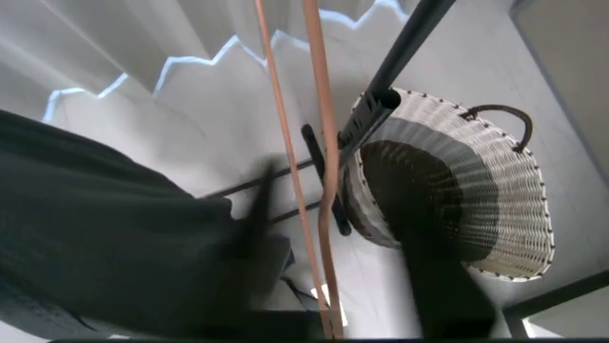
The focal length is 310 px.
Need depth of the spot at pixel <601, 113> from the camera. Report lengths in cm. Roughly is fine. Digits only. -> 106
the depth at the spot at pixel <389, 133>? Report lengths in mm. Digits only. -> 906
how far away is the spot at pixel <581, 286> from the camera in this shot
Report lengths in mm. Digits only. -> 1017
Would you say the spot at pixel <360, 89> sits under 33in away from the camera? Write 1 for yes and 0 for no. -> 0
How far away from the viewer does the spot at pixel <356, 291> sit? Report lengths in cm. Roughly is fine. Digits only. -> 103
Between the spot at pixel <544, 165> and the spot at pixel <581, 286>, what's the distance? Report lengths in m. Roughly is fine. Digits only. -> 0.43
